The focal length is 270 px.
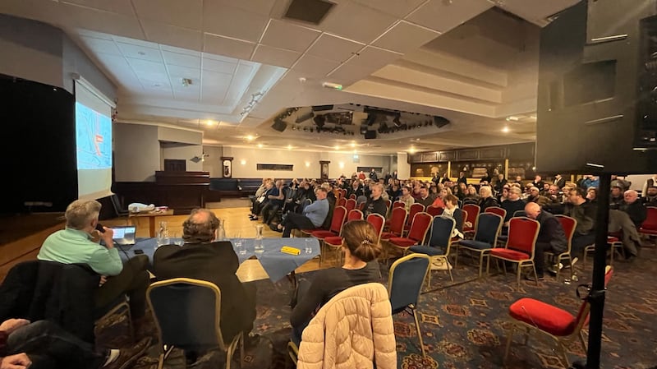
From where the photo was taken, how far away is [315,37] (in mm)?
3143

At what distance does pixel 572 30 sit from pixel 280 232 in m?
6.32

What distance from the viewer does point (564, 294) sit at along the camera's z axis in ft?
11.4

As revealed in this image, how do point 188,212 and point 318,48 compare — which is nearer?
point 318,48

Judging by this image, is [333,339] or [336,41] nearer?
[333,339]

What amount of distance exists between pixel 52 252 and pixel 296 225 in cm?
371

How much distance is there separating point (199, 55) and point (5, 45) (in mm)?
2122

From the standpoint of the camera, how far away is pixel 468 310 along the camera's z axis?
306 cm

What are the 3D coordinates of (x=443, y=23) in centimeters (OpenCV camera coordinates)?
(116, -163, 275)

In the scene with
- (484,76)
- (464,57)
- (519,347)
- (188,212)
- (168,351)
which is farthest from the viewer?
(188,212)

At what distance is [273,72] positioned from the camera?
4891mm

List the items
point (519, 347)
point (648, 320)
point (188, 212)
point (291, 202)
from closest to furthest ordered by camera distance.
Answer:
point (519, 347) → point (648, 320) → point (291, 202) → point (188, 212)

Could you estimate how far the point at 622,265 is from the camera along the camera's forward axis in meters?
4.69

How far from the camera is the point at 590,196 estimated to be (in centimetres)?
507

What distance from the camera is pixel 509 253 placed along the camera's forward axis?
380 centimetres

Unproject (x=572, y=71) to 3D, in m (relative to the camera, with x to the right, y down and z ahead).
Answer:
(1.31, -0.61, 1.47)

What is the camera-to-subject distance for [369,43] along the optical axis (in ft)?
10.6

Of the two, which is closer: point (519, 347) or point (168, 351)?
point (168, 351)

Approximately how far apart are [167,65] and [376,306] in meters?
5.35

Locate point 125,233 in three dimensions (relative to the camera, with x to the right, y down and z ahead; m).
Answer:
(-2.16, 0.52, 2.89)

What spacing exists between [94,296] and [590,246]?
22.2 feet

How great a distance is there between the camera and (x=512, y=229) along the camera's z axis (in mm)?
4008

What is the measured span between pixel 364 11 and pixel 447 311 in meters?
3.25
